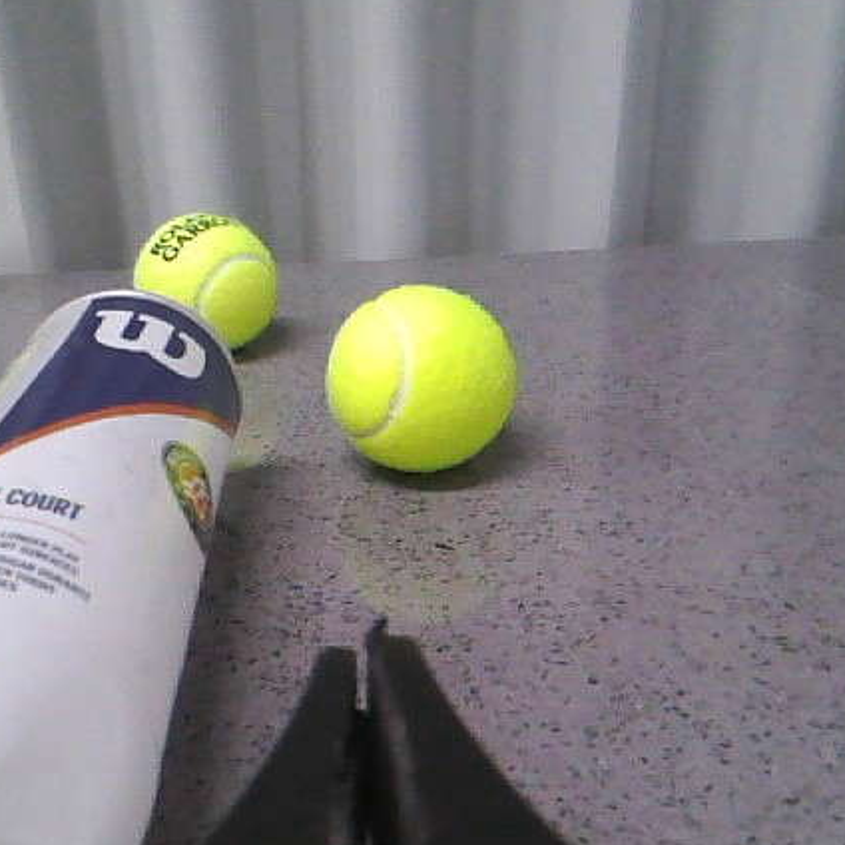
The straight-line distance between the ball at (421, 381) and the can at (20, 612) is 172 mm.
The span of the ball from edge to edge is 64 mm.
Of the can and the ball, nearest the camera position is the can.
